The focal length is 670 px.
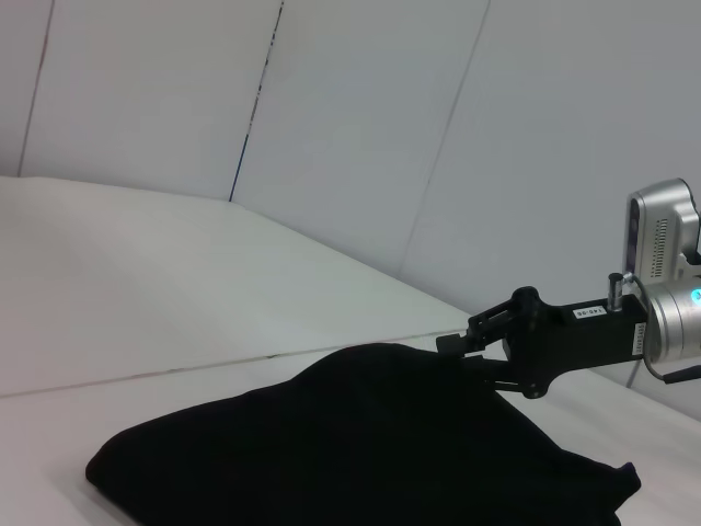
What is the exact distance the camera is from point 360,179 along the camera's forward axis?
3.409 ft

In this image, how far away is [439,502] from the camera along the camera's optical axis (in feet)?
1.35

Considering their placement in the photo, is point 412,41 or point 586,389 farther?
point 412,41

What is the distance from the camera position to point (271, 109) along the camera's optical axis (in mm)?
1116

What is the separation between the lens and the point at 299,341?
2.079 feet

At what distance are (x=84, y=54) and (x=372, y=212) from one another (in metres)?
0.46

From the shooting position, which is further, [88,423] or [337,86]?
[337,86]

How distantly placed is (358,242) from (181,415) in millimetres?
662

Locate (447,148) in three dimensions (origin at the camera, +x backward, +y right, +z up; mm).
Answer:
(-959, 150, 170)

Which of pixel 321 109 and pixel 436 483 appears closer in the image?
pixel 436 483

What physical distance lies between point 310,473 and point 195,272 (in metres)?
0.39

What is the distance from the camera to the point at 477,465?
17.93 inches

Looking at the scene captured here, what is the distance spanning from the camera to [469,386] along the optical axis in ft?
1.63

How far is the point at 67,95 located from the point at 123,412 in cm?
64.4

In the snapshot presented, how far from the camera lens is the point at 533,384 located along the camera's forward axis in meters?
0.48

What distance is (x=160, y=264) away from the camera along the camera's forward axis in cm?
72.5

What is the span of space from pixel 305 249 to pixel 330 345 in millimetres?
377

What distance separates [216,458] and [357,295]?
48.5 centimetres

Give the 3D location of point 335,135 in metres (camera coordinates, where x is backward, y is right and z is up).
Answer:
(-1.057, -0.011, 0.209)

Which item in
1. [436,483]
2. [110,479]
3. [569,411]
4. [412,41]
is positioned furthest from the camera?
[412,41]

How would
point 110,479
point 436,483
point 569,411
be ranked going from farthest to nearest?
point 569,411 > point 436,483 > point 110,479

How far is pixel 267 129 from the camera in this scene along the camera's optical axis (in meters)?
1.12

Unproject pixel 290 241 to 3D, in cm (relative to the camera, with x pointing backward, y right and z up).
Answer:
(-103.5, -8.1, 3.9)
